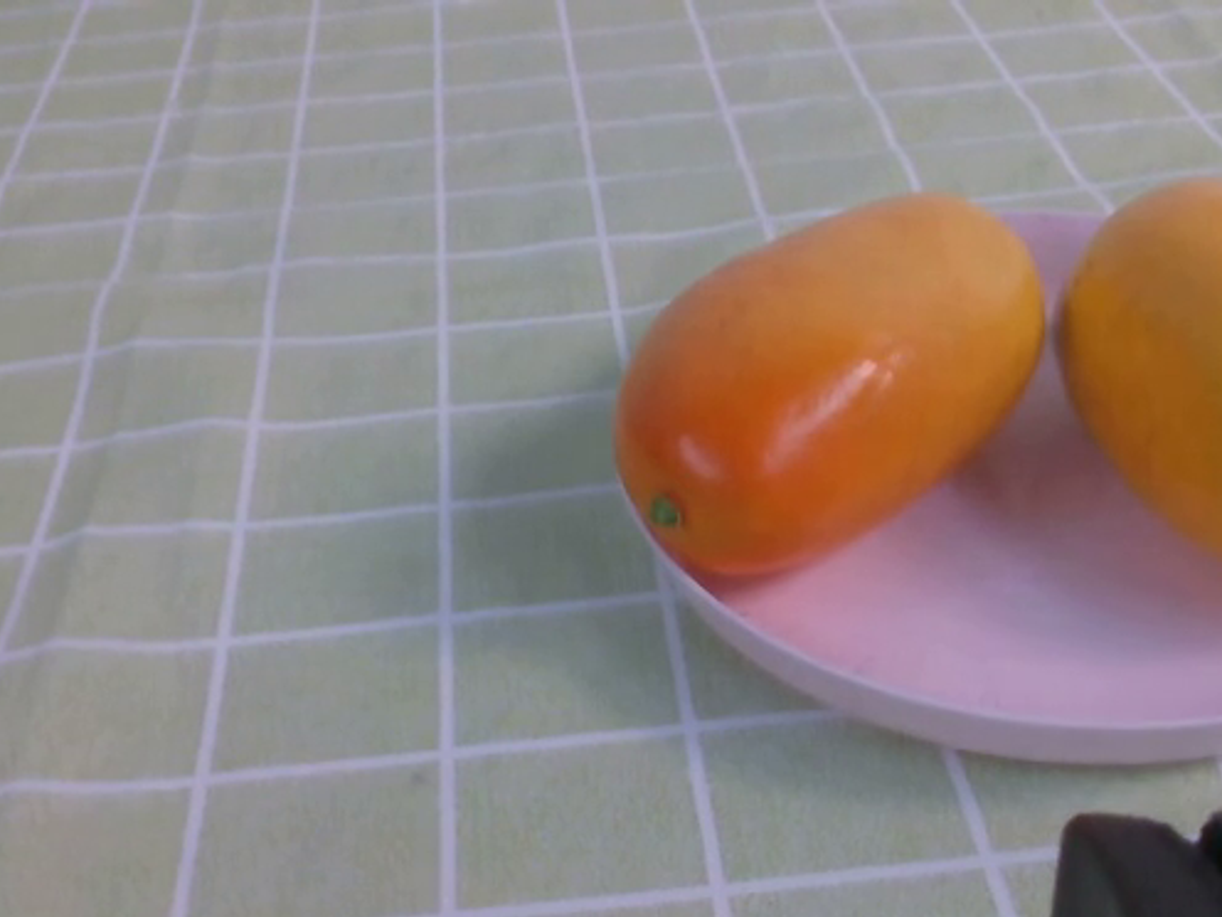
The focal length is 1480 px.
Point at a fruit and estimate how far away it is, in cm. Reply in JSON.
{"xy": [816, 383], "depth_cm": 28.5}
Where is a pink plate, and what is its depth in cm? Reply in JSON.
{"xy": [1023, 617], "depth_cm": 30.7}
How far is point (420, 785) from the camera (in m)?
0.289
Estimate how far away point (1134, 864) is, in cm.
10.0
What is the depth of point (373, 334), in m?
0.414
